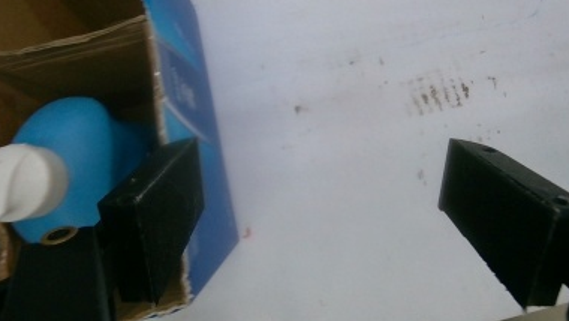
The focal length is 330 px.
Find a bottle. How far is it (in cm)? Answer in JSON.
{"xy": [44, 179], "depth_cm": 13.6}
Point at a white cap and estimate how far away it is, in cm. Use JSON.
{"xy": [20, 173], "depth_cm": 13.1}
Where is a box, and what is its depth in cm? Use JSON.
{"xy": [71, 39], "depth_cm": 17.0}
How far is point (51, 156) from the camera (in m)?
0.145
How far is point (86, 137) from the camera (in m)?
0.163
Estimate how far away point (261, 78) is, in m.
0.340
